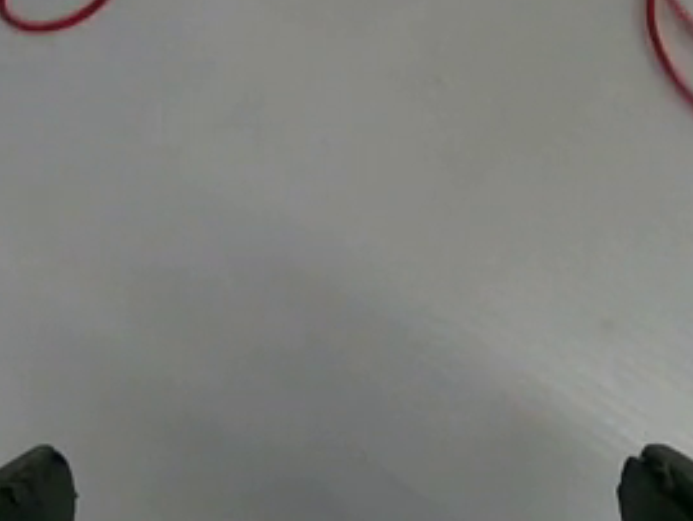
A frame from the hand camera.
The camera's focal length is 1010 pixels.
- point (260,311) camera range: 35.6 centimeters
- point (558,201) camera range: 34.3 centimeters
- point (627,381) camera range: 32.8 centimeters
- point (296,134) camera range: 36.6 centimeters
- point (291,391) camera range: 34.9 centimeters
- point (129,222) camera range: 37.2 centimeters
